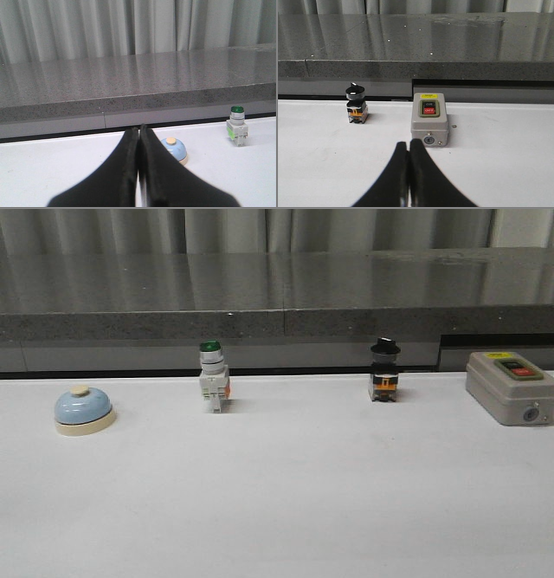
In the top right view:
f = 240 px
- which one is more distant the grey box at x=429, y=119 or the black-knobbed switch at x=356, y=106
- The black-knobbed switch.
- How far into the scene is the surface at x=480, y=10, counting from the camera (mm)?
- About 1077 mm.
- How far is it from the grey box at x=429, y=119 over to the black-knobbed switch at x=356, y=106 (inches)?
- About 5.7 in.
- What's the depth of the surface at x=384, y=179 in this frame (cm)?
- About 8.0 cm.
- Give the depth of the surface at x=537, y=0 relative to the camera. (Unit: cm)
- About 99.8 cm.
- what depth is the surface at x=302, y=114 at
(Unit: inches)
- About 19.4 in.
